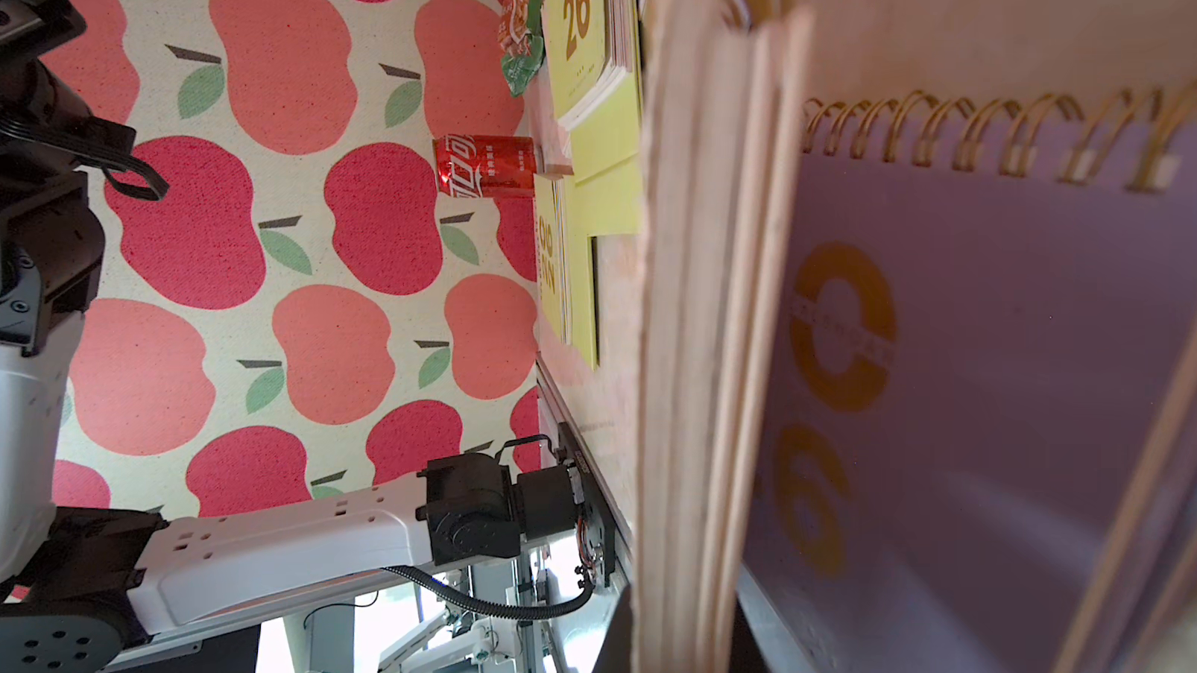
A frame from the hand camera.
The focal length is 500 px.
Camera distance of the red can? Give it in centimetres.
56.1 cm
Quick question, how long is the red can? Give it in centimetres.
10.8 cm
